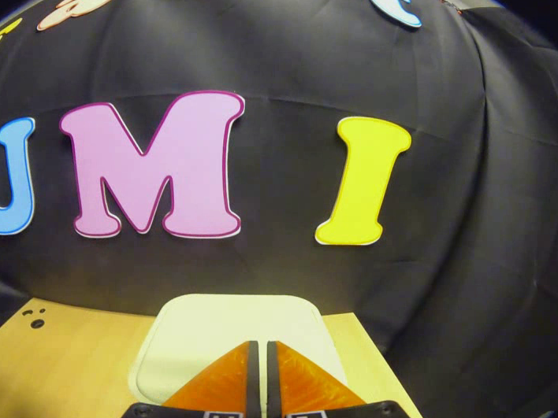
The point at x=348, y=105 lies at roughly 41.9 centimeters from the camera.
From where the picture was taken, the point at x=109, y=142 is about 35.8 centimeters away.
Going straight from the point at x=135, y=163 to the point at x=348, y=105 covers 39.5 centimeters.
